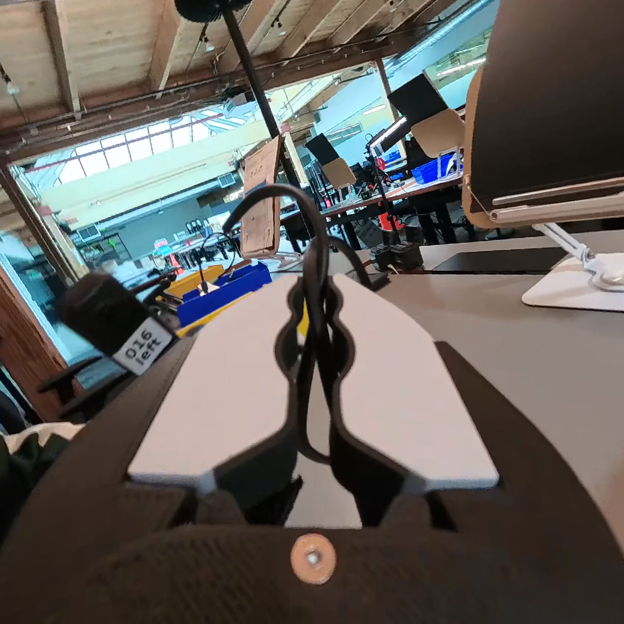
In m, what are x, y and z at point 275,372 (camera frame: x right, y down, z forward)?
(-0.008, 0.014, 0.086)

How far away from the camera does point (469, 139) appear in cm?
53.8

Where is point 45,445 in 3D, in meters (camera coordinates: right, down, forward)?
(-0.311, 0.155, 0.449)

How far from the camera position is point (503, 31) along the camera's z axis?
48.6cm

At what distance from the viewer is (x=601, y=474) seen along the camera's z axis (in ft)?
0.912

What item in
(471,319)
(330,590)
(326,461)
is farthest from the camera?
(471,319)

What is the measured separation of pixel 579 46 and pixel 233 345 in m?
0.530

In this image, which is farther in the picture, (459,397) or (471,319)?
(471,319)

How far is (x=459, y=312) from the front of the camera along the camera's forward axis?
0.598m

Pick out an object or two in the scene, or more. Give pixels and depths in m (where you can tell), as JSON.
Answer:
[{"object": "white label", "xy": [145, 347], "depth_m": 0.293}, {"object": "cable", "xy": [320, 262]}, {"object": "grey table", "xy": [547, 384], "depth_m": 0.380}]

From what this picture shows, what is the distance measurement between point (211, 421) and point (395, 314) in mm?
57

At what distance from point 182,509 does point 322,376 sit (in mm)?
69

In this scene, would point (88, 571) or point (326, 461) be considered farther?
point (326, 461)

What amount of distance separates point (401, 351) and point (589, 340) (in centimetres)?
42.9

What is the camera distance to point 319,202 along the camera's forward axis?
444.2 centimetres

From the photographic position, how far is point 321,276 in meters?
0.133

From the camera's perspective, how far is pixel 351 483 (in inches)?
3.02

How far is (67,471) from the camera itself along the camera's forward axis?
66 millimetres
